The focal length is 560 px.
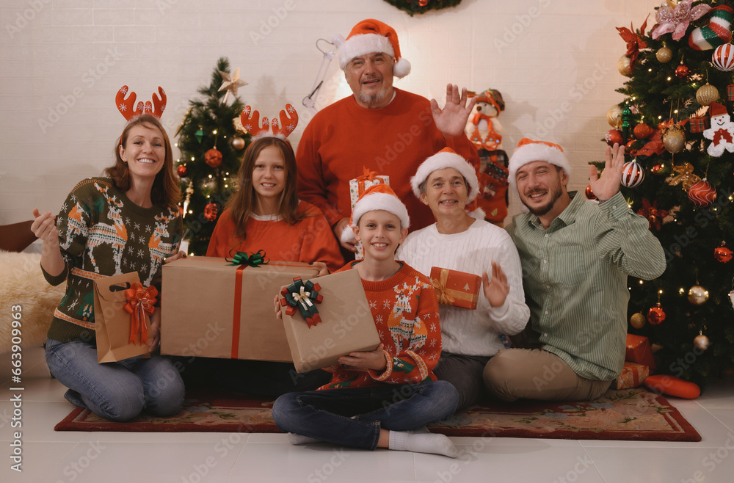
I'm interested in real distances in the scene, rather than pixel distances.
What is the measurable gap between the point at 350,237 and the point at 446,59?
1.99 metres

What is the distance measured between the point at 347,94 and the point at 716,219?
2560 mm

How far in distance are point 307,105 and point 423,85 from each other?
877 mm

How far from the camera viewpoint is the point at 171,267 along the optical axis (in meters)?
2.43

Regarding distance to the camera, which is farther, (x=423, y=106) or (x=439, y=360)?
(x=423, y=106)

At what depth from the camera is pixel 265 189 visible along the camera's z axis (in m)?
2.85

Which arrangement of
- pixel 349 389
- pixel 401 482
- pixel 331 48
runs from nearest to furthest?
pixel 401 482, pixel 349 389, pixel 331 48

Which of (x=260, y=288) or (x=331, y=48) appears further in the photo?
(x=331, y=48)

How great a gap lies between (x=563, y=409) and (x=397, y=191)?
4.68 ft

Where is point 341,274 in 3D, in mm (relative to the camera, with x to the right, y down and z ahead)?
(-96, 126, 2117)

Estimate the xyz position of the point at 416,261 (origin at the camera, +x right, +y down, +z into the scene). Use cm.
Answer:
(24, 10, 275)

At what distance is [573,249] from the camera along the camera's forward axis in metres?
2.65

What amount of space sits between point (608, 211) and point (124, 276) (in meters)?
2.13

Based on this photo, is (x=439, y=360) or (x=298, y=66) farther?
(x=298, y=66)

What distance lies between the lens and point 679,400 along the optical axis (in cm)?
279

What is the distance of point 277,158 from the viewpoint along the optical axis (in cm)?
287

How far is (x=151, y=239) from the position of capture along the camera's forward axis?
266 cm

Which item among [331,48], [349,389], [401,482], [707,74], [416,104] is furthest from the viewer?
[331,48]

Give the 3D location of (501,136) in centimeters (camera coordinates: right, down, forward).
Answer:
(100, -77, 415)

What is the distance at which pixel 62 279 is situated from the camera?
2486 mm

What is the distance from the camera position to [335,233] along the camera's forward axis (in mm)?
3141

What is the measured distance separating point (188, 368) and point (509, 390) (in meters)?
1.60

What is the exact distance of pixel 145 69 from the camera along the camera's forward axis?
423 centimetres
